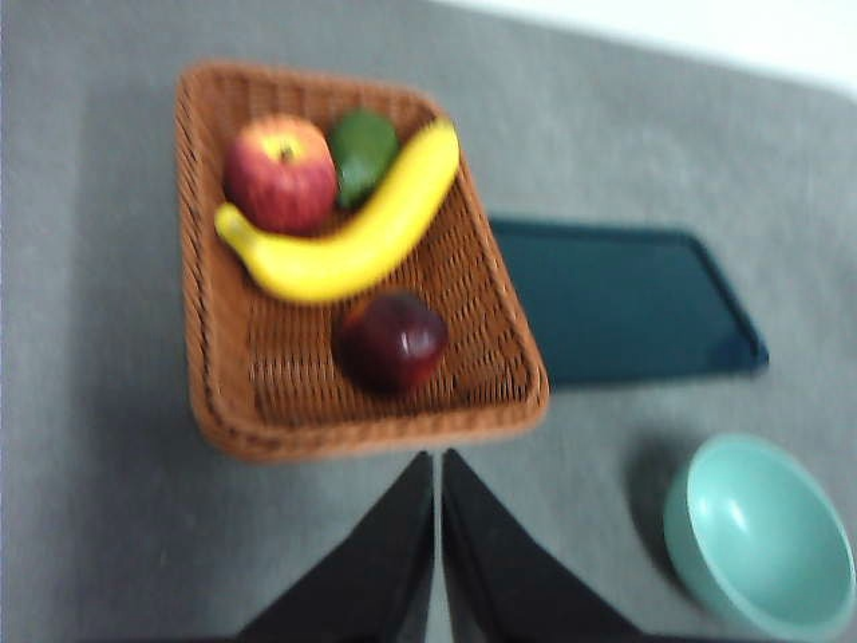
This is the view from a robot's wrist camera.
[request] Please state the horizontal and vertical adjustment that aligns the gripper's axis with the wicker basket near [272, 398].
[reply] Move 96 mm to the left and 93 mm down.
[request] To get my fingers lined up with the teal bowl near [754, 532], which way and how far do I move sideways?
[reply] It comes to 217 mm to the right.
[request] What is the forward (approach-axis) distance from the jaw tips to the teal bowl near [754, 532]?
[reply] About 240 mm.
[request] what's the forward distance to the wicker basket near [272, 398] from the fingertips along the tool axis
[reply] 207 mm or so.
